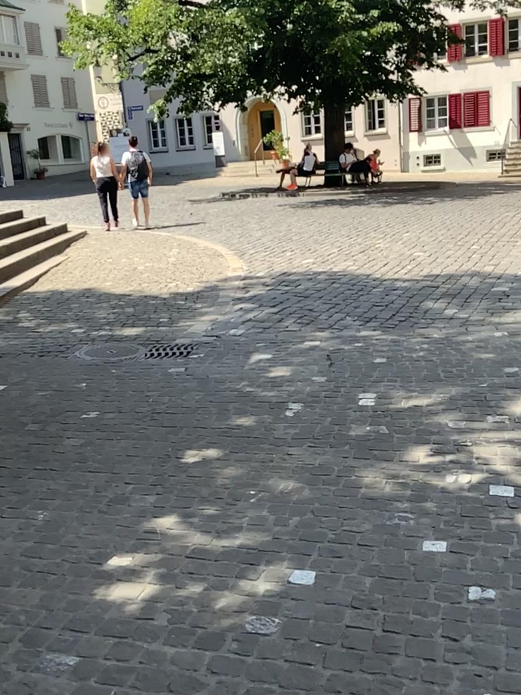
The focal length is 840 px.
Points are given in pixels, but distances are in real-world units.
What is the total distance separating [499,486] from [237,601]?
4.49ft

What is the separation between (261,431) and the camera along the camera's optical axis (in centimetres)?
428

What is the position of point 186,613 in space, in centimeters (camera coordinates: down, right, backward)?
(82, -23, -262)

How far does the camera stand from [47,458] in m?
4.08

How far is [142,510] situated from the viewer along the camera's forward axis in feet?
11.2

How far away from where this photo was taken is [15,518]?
3419 millimetres

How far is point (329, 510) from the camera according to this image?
3.34 metres

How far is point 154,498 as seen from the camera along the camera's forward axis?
354 cm

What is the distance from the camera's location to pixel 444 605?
2594 mm

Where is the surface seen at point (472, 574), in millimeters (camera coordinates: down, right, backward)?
(756, 704, -2781)

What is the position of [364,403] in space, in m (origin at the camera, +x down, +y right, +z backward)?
(0.31, 0.58, -4.64)

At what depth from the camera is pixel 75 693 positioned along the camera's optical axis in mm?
2266

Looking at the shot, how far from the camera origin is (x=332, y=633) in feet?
8.12
